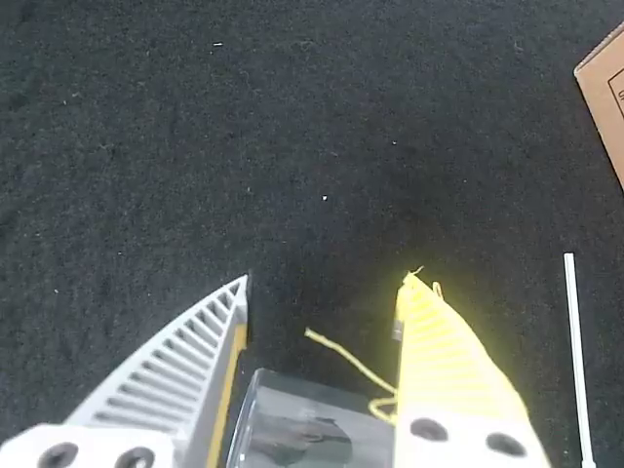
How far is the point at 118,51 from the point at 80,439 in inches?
8.07

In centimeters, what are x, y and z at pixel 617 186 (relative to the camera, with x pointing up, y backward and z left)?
(2.3, -23.2, -16.6)

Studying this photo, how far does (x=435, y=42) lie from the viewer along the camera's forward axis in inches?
10.07

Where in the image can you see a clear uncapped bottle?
(310, 427)

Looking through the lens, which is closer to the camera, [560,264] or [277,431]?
[277,431]

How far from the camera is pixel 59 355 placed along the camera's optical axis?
0.552ft

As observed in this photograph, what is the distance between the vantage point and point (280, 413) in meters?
0.161

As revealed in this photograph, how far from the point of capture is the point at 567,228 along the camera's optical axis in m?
0.218

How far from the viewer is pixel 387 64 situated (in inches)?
9.61

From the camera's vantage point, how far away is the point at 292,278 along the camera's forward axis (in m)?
0.191

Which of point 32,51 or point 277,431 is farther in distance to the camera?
point 32,51

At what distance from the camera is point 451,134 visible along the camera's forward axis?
23.2cm

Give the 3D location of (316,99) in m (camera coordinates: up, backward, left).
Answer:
(0.067, -0.229, -0.008)

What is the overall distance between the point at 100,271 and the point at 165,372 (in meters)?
0.103

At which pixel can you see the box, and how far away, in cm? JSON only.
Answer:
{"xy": [606, 93], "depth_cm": 23.4}

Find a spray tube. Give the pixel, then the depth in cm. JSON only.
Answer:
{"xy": [575, 352], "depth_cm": 19.5}

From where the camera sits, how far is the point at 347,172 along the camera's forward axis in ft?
0.705

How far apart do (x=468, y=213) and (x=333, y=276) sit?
7.5cm

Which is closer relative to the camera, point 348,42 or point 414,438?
point 414,438

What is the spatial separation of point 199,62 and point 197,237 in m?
0.096
